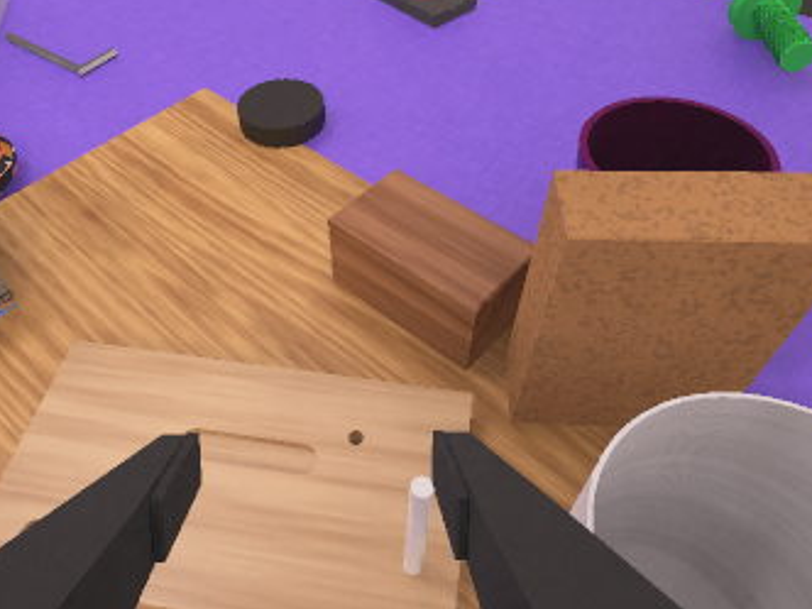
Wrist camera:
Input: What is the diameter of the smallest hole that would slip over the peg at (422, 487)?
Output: 6 mm
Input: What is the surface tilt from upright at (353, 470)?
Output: 90°
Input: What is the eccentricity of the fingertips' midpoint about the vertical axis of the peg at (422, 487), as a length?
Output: 25 mm
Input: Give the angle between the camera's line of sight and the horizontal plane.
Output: 50°
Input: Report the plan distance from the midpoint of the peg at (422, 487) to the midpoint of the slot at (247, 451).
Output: 72 mm
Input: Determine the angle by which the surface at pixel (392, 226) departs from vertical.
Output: 90°
